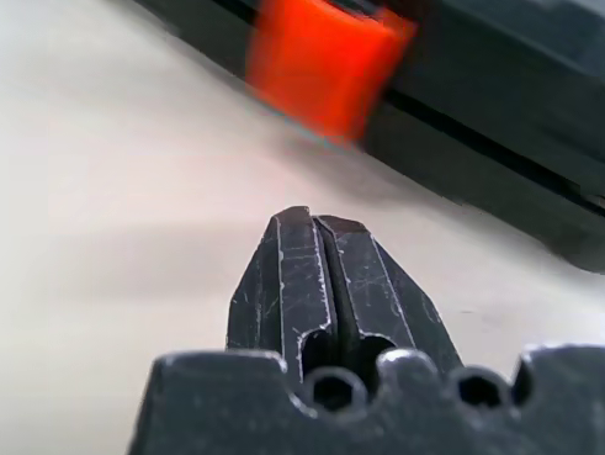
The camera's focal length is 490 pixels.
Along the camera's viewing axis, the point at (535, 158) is 4.9 inches out.
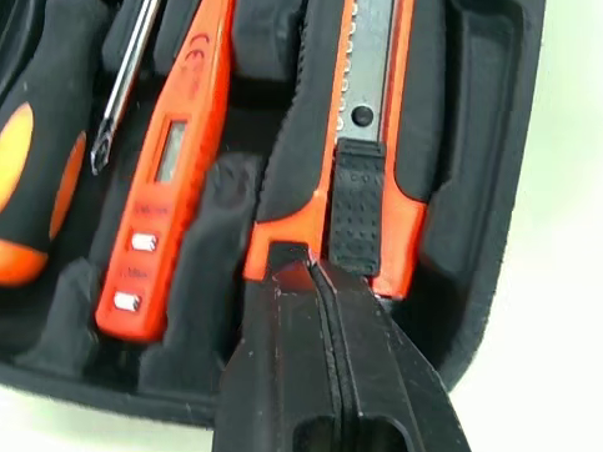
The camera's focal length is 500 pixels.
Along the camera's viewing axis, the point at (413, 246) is 4.3 inches out.
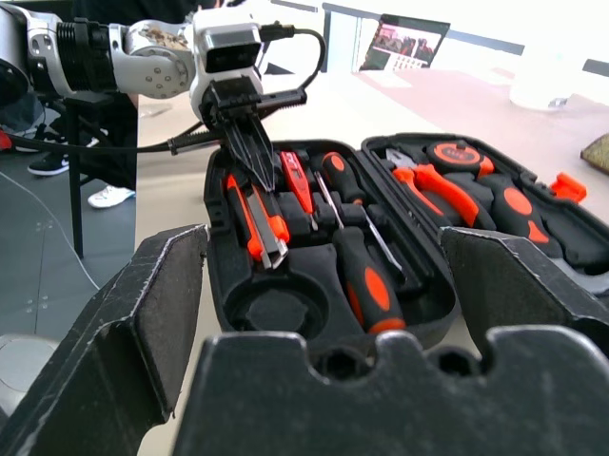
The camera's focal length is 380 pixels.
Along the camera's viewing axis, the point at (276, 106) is 12.7 inches out.
